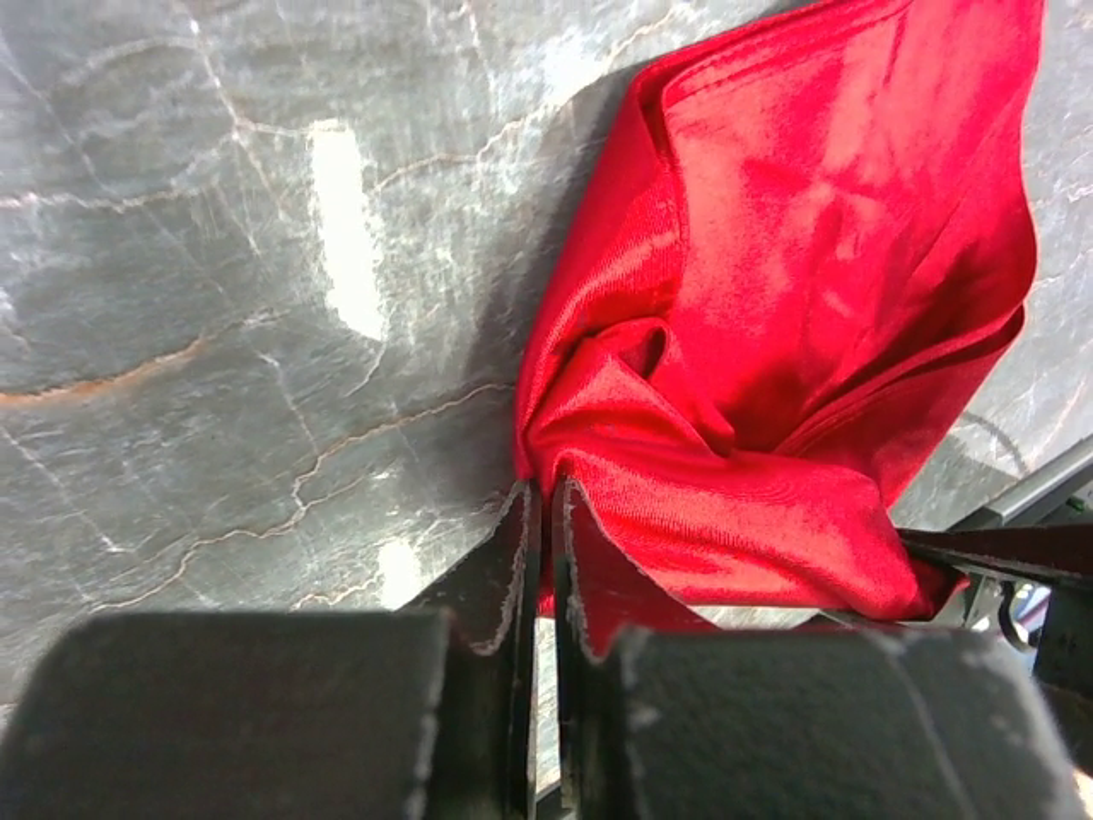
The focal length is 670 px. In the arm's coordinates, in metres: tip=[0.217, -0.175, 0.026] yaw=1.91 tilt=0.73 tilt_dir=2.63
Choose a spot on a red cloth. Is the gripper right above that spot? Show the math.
Red cloth: pixel (788, 291)
Where the gripper would land: (500, 457)
Gap right in the image ≈ 0.098 m
Gap up in the image ≈ 0.029 m
Image right, in the arm's axes = (cos(yaw), sin(yaw)) = (cos(1.91), sin(1.91)) = (-0.333, 0.943)
Image up, in the arm's axes = (-sin(yaw), cos(yaw)) = (-0.943, -0.333)
Move = gap right * image right + gap up * image up = 0.098 * (-0.333, 0.943) + 0.029 * (-0.943, -0.333) = (-0.060, 0.083) m
Goal = tip + move = (0.217, -0.175) + (-0.060, 0.083) = (0.157, -0.092) m
Distance to move = sqrt((-0.060)^2 + 0.083^2) = 0.102 m
Lined up (within 0.02 m)? 0.102 >= 0.02, so no
